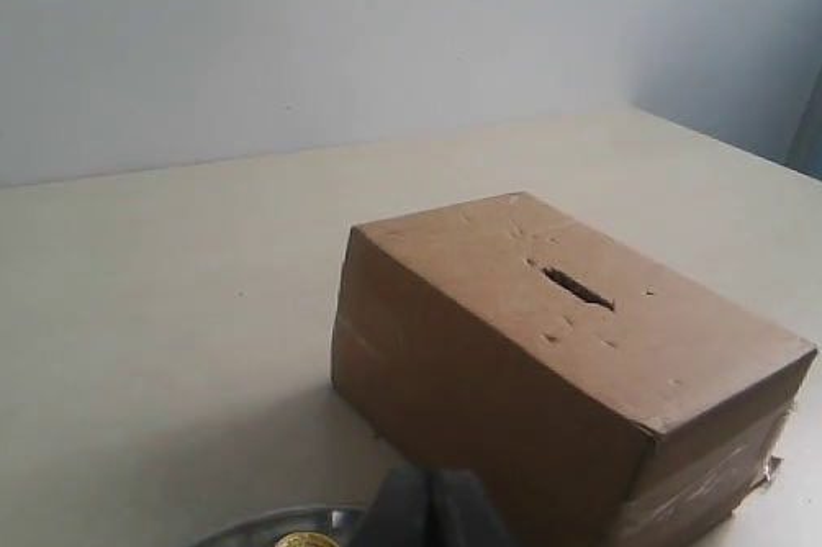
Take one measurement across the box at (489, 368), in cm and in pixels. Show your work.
True span ≈ 22.9 cm
Opposite edges: (340, 290), (741, 500)
Apparent span = √((741 - 340)² + (500 - 290)²) = 453 px
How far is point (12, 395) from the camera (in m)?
0.424
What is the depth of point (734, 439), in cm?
35.5
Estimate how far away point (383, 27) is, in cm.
77.4
